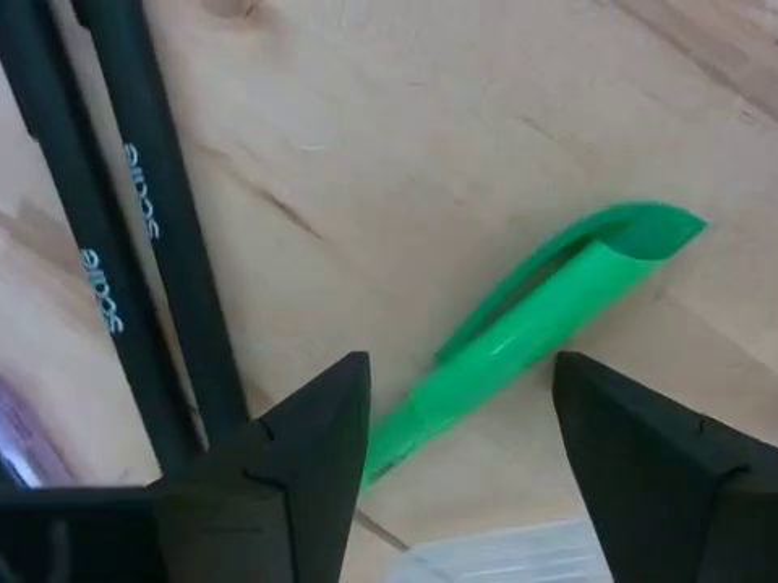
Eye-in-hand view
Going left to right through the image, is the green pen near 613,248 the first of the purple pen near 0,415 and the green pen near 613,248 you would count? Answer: no
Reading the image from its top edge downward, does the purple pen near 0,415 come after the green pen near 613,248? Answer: yes
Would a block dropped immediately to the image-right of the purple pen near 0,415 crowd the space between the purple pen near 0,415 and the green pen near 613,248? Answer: yes
